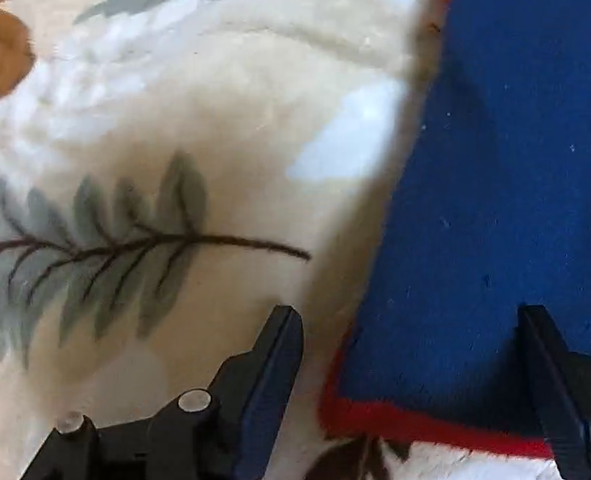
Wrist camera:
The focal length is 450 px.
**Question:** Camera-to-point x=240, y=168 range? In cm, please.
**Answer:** About 14.5 centimeters

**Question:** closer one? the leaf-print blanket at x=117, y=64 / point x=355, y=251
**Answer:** Point x=355, y=251

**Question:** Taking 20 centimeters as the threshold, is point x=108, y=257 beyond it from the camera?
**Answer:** Nope

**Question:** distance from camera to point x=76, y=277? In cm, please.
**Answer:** About 13.6 centimeters

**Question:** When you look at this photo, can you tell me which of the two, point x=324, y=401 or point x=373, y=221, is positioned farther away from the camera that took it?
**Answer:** Point x=373, y=221

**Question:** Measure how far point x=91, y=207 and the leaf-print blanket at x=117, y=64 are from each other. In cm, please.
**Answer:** About 6.5 centimeters

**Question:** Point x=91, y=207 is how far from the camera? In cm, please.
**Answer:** About 14.7 centimeters

